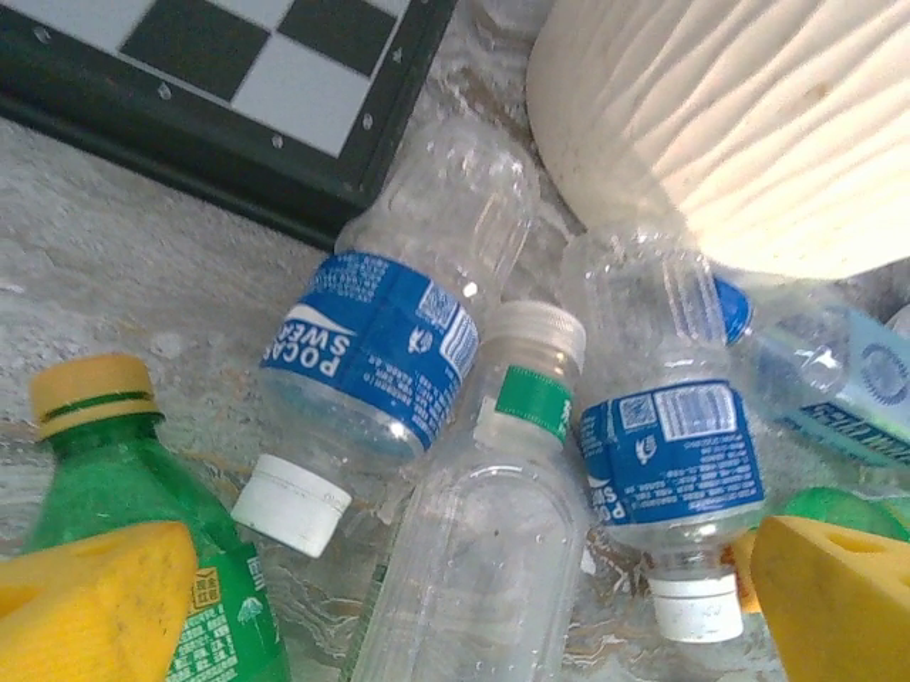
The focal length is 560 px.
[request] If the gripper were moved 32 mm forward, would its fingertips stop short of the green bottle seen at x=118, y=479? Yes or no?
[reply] Yes.
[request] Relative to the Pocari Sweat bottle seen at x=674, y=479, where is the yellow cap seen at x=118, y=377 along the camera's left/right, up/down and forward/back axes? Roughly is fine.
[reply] Left: 172 mm, up: 39 mm, back: 40 mm.
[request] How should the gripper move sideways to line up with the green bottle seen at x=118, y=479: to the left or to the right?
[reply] Left.
